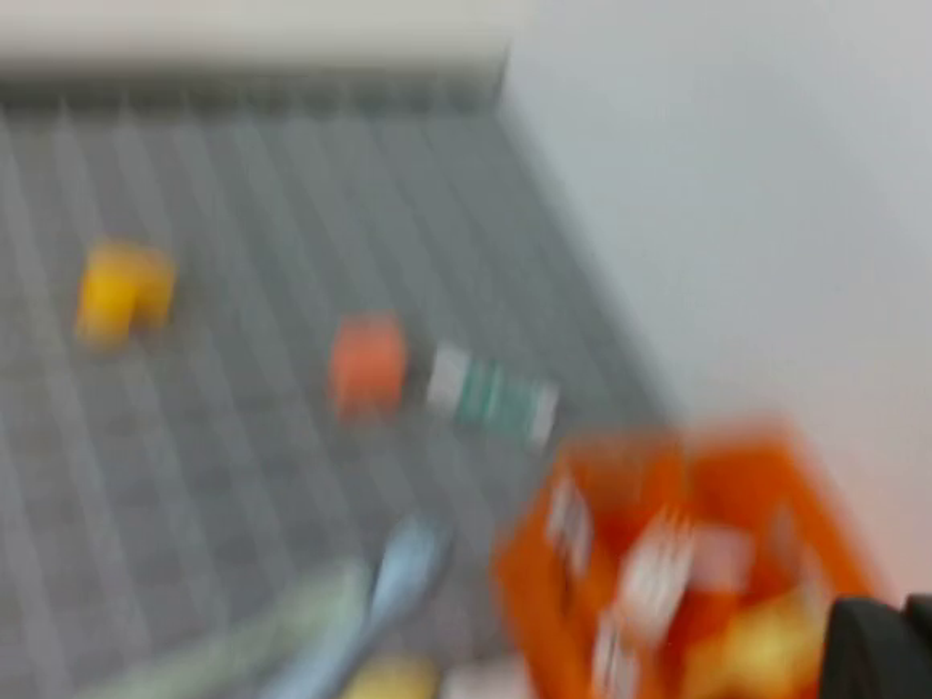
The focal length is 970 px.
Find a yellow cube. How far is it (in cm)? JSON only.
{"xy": [130, 280], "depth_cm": 56.9}
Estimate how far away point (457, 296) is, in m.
0.675
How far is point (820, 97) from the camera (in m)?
0.510
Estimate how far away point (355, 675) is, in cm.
50.8
